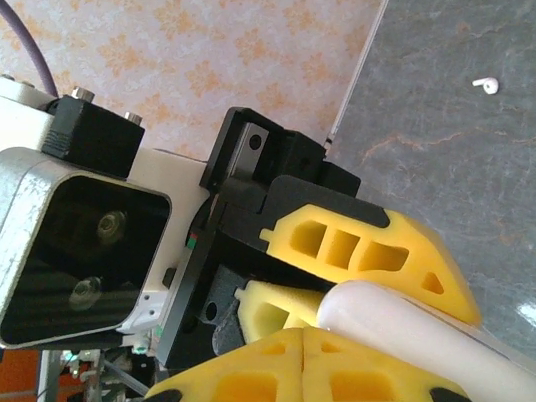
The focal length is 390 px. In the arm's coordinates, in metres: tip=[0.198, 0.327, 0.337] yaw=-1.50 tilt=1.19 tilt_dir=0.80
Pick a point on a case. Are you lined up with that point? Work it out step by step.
Case: pixel (430, 337)
Where the gripper would land if lowered vertically: right of the picture
Gap right in the picture ≈ 0.024 m (as if seen from straight overhead; perspective puts the point's pixel left of the landing spot)
Gap up in the picture ≈ 0.001 m
Picture right, in the arm's axes = (cos(yaw), sin(yaw)) = (cos(-1.50), sin(-1.50)) = (0.071, -0.997)
Picture up, in the arm's axes = (-sin(yaw), cos(yaw)) = (0.997, 0.071)
Move = gap right × picture right + gap up × picture up = 0.024 × (0.071, -0.997) + 0.001 × (0.997, 0.071) = (0.003, -0.024) m
New position = tip + move = (0.198, 0.327) + (0.003, -0.024) = (0.201, 0.303) m
Length of the move = √(0.003² + (-0.024)²) = 0.024 m
Lined up (within 0.02 m)? 0.024 ≥ 0.02, so no
